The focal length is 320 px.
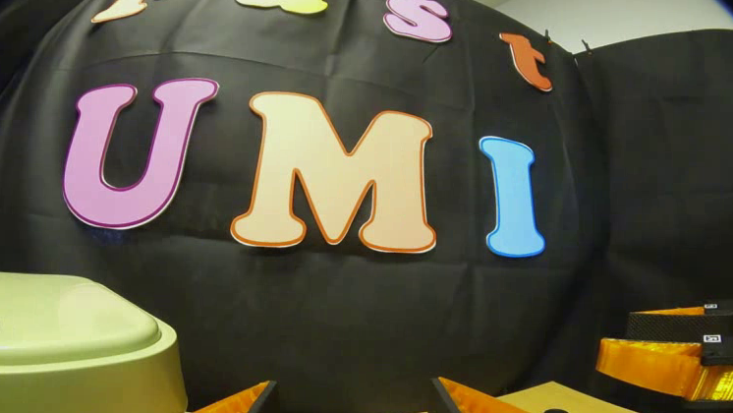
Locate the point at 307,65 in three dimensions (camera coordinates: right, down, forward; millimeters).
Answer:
(-110, -312, 538)

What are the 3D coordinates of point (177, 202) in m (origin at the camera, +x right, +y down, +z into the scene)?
(-0.290, -0.016, 0.417)

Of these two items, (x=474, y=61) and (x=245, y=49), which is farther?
(x=474, y=61)

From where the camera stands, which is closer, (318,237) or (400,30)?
(318,237)

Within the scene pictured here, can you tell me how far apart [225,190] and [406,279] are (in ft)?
1.108

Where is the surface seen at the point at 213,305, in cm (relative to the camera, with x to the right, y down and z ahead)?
(-23.2, 16.4, 40.8)

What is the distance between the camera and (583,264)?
66.8 centimetres

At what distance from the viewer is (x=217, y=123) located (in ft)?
1.500

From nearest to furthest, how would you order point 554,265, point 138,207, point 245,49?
point 138,207 < point 245,49 < point 554,265

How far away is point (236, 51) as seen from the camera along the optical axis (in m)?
0.489

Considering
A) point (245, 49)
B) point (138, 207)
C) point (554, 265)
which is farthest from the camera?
point (554, 265)

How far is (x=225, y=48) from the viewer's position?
0.481 meters

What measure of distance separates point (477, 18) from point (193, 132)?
2.844 ft

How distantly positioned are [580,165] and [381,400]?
33.12 inches

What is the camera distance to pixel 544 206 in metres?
0.651

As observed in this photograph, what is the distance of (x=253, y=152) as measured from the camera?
0.472 meters

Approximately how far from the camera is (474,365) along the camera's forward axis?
0.513 metres

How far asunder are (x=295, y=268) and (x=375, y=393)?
0.290 m

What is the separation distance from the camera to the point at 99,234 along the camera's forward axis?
359mm

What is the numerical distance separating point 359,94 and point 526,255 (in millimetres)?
503

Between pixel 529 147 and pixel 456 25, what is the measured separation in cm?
43.5

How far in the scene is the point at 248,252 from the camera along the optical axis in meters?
0.441

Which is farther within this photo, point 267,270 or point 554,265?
point 554,265
